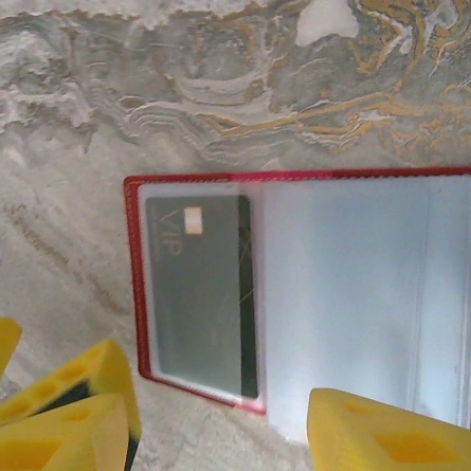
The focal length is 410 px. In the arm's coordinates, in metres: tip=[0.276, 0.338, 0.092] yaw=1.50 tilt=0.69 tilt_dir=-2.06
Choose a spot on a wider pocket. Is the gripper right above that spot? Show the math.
Wider pocket: at (350, 308)
Going straight down, the gripper lands at: (333, 323)
Offset right in the picture ~ 0.007 m
Offset up in the picture ~ 0.006 m
Picture right, in the arm's axes = (cos(yaw), sin(yaw)) = (cos(1.50), sin(1.50)) = (0.071, 0.997)
Picture up, in the arm's axes = (-sin(yaw), cos(yaw)) = (-0.997, 0.071)
Move = offset right * picture right + offset up * picture up = 0.007 * (0.071, 0.997) + 0.006 * (-0.997, 0.071) = (-0.005, 0.007) m
Goal = tip + move = (0.276, 0.338) + (-0.005, 0.007) = (0.271, 0.345) m
Distance to move = sqrt((-0.005)**2 + 0.007**2) = 0.009 m
Lined up (within 0.02 m)? 0.009 < 0.02, so yes
